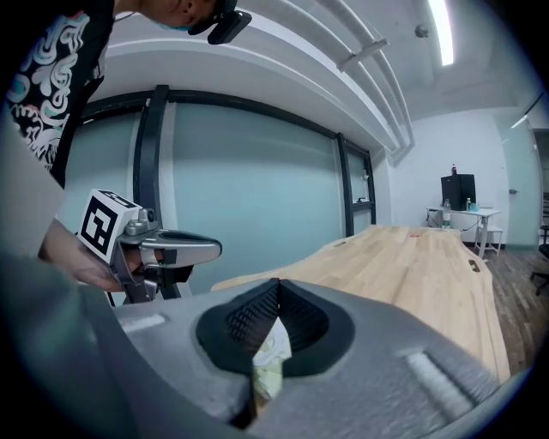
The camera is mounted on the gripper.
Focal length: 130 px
What's the distance from my viewpoint to the spot at column 268, row 246? [metres] Answer: 0.956m.
Camera-to-spot at column 312, row 174 range? [metres] Answer: 1.211m.
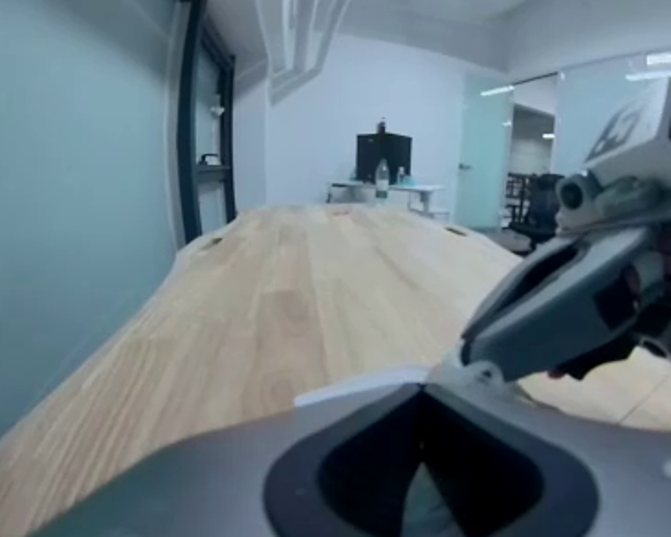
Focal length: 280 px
What's the distance from my viewpoint to the spot at column 644, row 123? [metres] Answer: 0.065m.
Camera-to-spot at column 523, row 164 range? [metres] Answer: 3.670m.
